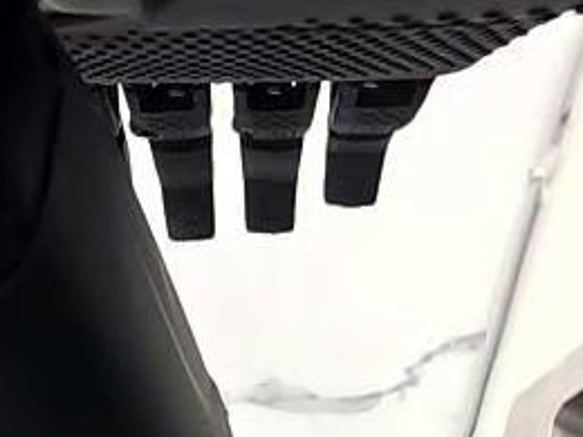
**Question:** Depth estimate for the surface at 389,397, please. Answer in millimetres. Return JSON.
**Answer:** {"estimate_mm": 463}

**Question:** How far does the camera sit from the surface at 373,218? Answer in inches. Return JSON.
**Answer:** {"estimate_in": 20.4}

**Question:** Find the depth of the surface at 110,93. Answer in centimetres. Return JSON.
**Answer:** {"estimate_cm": 9.2}

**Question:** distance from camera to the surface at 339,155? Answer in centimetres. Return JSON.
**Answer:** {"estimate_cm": 15.8}

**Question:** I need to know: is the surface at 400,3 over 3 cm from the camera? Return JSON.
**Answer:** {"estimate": true}

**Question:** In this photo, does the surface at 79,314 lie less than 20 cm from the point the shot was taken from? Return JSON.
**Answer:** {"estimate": true}

